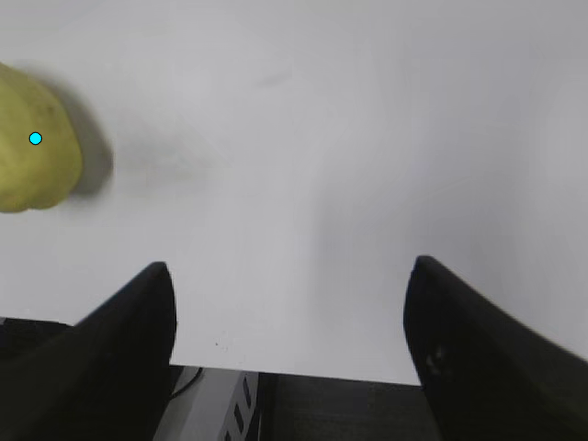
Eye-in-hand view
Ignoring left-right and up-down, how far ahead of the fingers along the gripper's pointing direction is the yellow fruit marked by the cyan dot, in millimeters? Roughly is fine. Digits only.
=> 119
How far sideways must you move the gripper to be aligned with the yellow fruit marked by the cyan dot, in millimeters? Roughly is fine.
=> 123 to the left
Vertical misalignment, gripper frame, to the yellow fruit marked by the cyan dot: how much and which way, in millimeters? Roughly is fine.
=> 11 up
